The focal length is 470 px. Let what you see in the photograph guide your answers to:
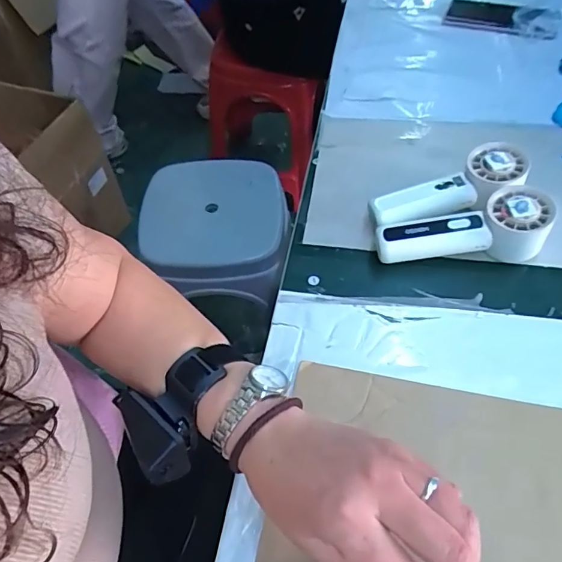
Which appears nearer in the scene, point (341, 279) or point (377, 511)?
point (377, 511)

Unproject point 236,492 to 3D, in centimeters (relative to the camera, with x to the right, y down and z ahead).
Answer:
(-3.3, 15.8, 35.0)

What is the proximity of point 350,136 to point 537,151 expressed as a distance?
0.706 ft

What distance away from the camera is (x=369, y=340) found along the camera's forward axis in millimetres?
422

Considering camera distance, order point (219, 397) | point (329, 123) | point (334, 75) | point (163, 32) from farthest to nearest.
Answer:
point (163, 32) → point (334, 75) → point (329, 123) → point (219, 397)

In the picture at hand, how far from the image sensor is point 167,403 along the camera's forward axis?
1.087 feet

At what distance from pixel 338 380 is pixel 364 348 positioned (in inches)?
1.60

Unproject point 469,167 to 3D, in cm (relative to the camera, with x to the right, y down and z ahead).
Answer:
(19.0, -11.4, 47.5)

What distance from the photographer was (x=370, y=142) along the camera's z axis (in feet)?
1.877

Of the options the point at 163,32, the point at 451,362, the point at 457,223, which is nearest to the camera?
the point at 451,362

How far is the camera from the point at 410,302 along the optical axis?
1.452 ft

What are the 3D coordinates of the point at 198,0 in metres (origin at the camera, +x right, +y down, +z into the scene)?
(-0.353, -1.201, 2.014)

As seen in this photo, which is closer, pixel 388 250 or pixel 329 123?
pixel 388 250

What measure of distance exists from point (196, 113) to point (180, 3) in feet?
1.270

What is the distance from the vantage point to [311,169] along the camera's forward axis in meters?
0.566

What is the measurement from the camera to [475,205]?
467 millimetres

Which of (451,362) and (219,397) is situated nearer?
(219,397)

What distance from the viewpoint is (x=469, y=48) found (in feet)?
2.274

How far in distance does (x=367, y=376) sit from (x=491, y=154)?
0.258 meters

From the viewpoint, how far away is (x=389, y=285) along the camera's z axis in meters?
0.453

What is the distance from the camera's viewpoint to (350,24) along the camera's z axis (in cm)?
69.4

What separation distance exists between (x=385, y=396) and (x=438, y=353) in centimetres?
6.4

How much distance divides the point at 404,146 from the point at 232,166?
1.558 feet
